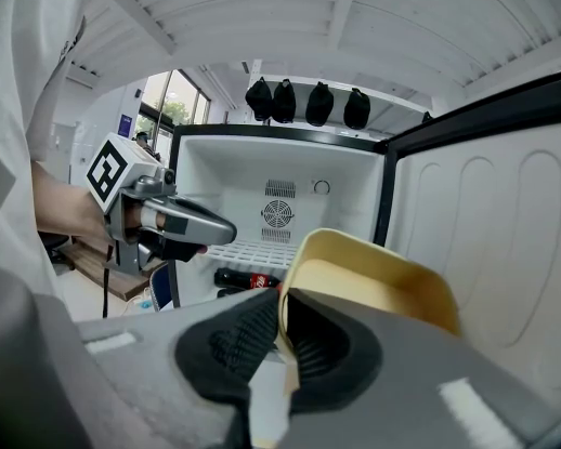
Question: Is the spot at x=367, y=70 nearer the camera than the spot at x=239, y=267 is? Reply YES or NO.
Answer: NO.

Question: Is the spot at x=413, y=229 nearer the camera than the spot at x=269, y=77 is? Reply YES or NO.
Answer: YES.

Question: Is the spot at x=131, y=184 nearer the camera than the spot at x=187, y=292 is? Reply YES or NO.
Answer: YES.

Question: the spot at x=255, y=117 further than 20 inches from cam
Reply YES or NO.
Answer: YES.

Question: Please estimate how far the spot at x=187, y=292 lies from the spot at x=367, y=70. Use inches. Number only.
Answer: 100.0

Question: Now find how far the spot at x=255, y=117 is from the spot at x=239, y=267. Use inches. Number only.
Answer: 33.3

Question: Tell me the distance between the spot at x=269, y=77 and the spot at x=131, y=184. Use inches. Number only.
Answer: 43.0

